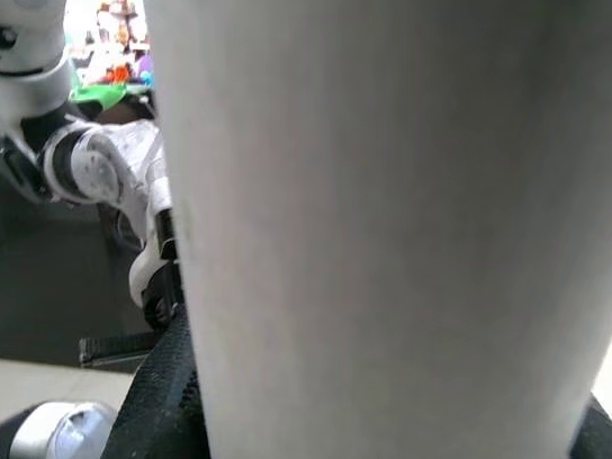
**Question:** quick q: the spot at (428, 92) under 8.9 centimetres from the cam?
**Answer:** yes

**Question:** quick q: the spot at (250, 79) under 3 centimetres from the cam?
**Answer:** no

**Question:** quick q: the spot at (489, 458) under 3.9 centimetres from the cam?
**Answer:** no

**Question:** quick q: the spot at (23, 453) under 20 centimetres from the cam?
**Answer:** no

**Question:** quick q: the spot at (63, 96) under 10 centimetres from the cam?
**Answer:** no

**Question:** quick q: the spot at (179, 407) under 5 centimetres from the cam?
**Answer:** no

